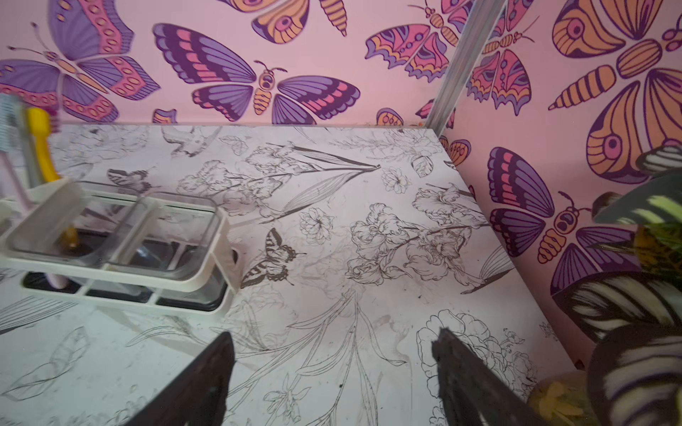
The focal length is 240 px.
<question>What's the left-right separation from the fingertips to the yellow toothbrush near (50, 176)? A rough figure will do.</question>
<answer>278 millimetres to the left to line up with the yellow toothbrush near (50, 176).</answer>
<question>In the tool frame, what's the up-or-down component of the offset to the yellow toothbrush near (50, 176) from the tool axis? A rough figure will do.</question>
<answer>Approximately 11 millimetres up.</answer>
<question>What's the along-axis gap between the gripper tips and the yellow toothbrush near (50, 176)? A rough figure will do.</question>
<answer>Roughly 156 millimetres ahead of the tips.</answer>
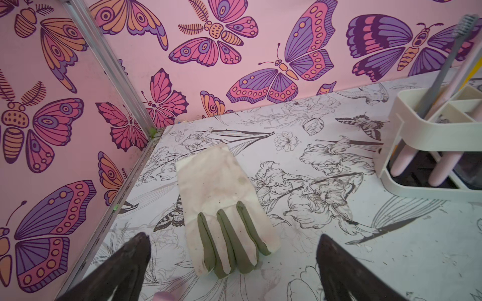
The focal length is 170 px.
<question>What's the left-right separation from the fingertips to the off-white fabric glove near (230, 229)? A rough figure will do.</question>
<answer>5 millimetres to the left to line up with the off-white fabric glove.</answer>
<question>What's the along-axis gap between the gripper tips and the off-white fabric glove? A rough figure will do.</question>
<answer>Roughly 107 millimetres ahead of the tips.</answer>
